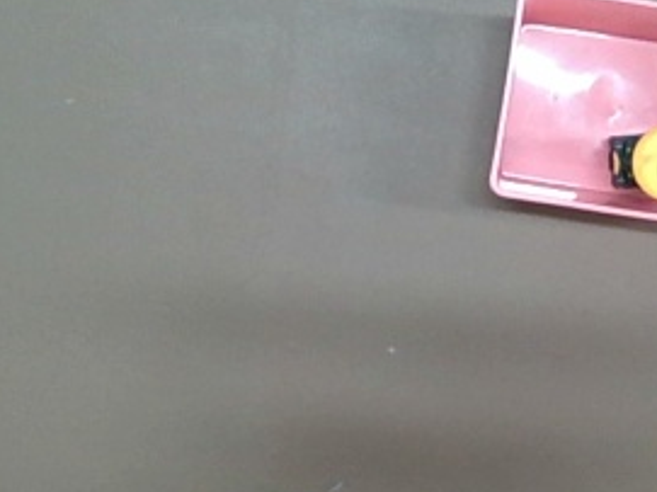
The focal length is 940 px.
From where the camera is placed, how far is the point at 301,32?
0.548 metres

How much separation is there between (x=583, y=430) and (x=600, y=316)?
0.071 metres

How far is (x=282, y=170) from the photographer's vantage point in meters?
0.556

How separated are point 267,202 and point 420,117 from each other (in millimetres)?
102

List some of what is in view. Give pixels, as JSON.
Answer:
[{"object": "pink bin", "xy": [578, 190]}]

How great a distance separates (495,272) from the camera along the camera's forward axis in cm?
55.1

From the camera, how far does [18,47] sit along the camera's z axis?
563mm

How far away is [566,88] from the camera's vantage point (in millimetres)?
536

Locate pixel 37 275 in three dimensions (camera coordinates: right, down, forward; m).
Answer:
(-0.171, 0.018, 0.575)

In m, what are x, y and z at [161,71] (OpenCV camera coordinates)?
(-0.095, -0.101, 0.557)

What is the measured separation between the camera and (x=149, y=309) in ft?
1.874

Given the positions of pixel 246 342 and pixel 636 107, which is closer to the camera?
pixel 636 107

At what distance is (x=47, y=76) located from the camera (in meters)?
0.563

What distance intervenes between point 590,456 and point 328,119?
0.257 meters

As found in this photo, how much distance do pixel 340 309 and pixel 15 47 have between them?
241 mm

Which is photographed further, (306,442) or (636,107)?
(306,442)

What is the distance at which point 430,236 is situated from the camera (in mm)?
552
